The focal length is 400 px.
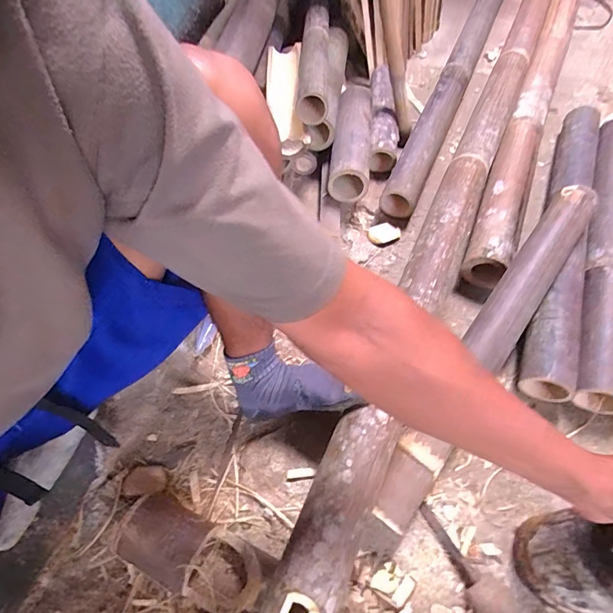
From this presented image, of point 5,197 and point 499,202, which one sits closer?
point 5,197

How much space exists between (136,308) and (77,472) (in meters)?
0.314

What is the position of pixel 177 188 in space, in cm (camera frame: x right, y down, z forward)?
(-6.7, -6.1, 20.3)

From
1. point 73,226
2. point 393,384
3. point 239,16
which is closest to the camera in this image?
point 73,226

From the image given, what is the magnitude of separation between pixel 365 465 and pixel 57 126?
0.435 m

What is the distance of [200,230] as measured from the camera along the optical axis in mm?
226

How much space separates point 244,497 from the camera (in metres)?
0.556

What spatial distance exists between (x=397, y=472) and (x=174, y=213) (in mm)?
432

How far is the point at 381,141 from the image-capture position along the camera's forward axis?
0.859 m

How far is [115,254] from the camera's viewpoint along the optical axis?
0.372 meters

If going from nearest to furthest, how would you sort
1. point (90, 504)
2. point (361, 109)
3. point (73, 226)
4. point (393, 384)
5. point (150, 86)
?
1. point (150, 86)
2. point (73, 226)
3. point (393, 384)
4. point (90, 504)
5. point (361, 109)

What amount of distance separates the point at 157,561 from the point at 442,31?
1792 mm

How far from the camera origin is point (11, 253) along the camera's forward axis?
0.207 meters

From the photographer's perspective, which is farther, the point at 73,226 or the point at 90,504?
the point at 90,504

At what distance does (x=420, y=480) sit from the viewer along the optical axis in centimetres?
49.7

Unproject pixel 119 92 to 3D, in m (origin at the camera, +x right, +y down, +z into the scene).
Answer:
(-0.081, -0.092, 0.171)

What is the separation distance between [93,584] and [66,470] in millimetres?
153

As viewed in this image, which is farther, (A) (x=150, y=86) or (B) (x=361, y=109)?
(B) (x=361, y=109)

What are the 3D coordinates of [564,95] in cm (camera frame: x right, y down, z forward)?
(66.5, -54.2, 101.7)

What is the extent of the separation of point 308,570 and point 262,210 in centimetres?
38.0

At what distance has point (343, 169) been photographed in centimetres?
76.3

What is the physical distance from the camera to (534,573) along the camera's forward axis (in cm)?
45.8

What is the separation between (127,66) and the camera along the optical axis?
0.555 feet
